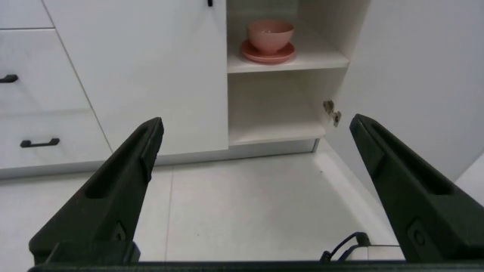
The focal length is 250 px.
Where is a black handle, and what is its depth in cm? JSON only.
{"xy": [26, 143], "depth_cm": 73.7}
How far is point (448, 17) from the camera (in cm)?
47.4
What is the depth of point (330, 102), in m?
0.86
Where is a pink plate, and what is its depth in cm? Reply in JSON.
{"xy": [274, 59], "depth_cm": 71.8}
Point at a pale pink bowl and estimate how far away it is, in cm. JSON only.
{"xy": [273, 41], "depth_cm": 71.6}
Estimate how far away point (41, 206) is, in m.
0.81
